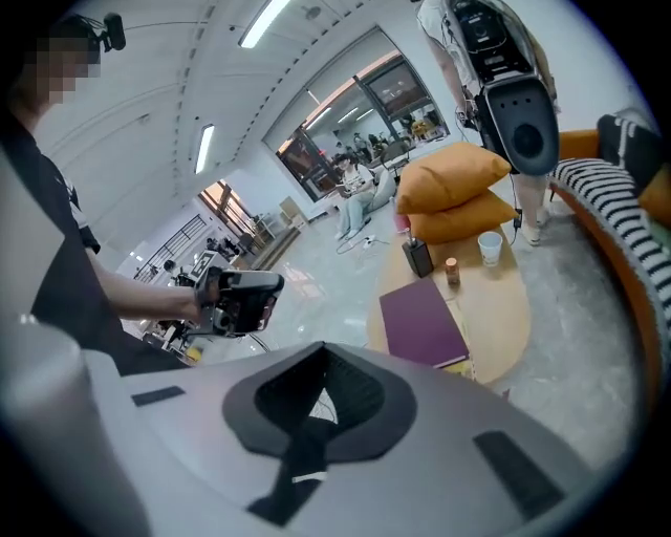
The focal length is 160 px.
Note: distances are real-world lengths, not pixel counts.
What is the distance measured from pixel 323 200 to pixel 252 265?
2472mm

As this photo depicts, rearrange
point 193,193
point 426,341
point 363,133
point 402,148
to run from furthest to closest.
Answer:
point 193,193 → point 363,133 → point 402,148 → point 426,341

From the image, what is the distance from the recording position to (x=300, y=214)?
4325 millimetres

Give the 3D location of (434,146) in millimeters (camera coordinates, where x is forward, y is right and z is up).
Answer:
(1923, 1749, 2050)

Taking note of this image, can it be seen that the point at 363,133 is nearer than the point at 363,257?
No

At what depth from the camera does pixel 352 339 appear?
3.480ft

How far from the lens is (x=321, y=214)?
4109 mm

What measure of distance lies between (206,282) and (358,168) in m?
2.585

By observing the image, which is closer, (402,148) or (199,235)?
(402,148)

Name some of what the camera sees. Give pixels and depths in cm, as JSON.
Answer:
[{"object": "purple book", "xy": [424, 321], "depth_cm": 30.9}]

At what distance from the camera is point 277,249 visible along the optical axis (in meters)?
3.888

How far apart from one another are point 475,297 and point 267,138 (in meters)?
4.792

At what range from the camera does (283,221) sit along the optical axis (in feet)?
14.872

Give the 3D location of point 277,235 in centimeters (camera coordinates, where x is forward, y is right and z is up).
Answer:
(453.1, -153.2, 103.5)

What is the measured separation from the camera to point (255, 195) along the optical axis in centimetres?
420.4

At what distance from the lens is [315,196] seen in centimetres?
408.8

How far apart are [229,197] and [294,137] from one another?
9.236 feet

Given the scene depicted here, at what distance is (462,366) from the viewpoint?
22.7 centimetres
